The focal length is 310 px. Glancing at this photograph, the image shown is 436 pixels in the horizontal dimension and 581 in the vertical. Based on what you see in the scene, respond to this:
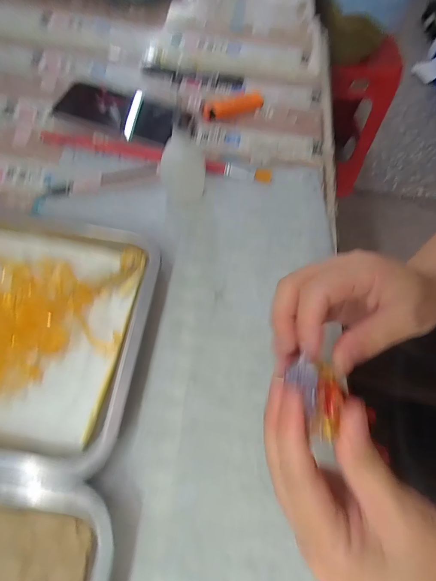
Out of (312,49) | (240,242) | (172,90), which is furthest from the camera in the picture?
(312,49)

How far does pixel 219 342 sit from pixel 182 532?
0.139m

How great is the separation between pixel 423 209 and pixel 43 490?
5.731 ft

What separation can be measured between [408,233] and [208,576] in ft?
5.399

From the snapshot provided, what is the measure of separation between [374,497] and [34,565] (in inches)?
8.69

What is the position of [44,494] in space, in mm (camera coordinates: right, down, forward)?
(-116, 136, 208)

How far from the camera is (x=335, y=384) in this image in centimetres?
16.1

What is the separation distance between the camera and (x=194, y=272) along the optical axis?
1.007ft

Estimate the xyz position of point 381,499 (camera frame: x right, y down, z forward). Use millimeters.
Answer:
(68, 88, 131)

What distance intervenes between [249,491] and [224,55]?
0.542 metres

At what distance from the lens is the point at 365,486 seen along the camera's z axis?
5.22 inches

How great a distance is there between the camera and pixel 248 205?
0.343 meters

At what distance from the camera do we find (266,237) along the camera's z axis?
1.080ft

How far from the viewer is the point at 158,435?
24.0 centimetres

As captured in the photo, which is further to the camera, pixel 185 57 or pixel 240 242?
pixel 185 57

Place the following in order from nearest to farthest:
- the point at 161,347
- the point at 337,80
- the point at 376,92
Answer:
the point at 161,347 → the point at 337,80 → the point at 376,92

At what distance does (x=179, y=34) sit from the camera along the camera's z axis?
0.466 meters

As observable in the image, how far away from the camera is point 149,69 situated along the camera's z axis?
1.409 ft

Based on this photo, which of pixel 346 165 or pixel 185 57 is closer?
pixel 185 57

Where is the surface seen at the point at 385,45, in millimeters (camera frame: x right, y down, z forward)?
(509, -745, 950)

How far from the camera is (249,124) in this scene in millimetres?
395

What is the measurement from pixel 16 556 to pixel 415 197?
5.770 feet

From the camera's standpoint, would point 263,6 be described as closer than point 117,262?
No
